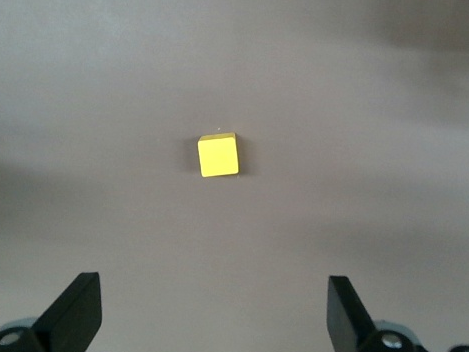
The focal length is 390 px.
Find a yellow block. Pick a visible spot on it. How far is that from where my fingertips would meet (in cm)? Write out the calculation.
Where the fingertips would meet: at (218, 285), depth ≈ 16.4 cm
Yellow block: at (217, 148), depth ≈ 51.4 cm
Forward = object depth − fingertip depth = 51.4 − 16.4 = 35.0 cm
Right of the fingertips ≈ -2.4 cm
Down from the fingertips ≈ -5.5 cm
Straight-line distance = √(forward² + right² + down²) = √(35.0² + (-2.4)² + (-5.5)²) = 35.5 cm
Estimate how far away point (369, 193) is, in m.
0.570
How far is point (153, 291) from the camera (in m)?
0.606
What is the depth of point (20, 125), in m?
0.567
